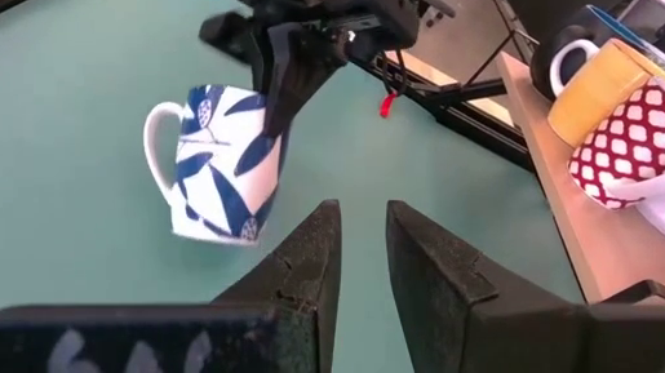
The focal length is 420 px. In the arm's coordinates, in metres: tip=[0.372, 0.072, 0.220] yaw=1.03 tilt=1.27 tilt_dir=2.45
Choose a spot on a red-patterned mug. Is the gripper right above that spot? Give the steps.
Red-patterned mug: at (651, 149)
Going straight down, the gripper lands: below the image
Error right in the image ≈ 0.290 m
Error up in the image ≈ 0.192 m
Image right, in the arm's axes = (cos(yaw), sin(yaw)) = (cos(1.03), sin(1.03)) = (0.515, 0.857)
Image up, in the arm's axes = (-sin(yaw), cos(yaw)) = (-0.857, 0.515)
Move = error right × image right + error up × image up = 0.290 × (0.515, 0.857) + 0.192 × (-0.857, 0.515) = (-0.015, 0.347) m
Goal = tip + move = (0.372, 0.072) + (-0.015, 0.347) = (0.357, 0.419) m
Distance to move = √((-0.015)² + 0.347²) = 0.347 m
Lined up (within 0.02 m)? 0.347 ≥ 0.02, so no
